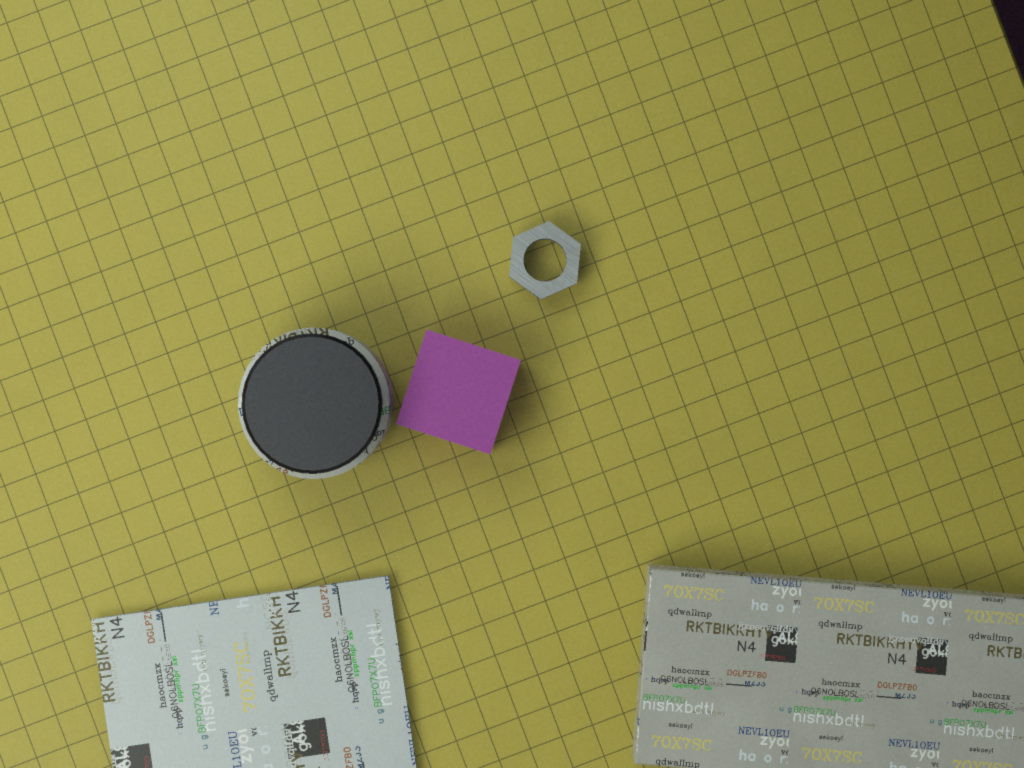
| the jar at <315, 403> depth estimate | 6.3 feet |
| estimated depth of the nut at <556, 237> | 6.6 feet |
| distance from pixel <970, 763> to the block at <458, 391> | 1.2 feet |
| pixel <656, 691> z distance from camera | 6.5 feet |
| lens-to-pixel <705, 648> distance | 6.5 feet |
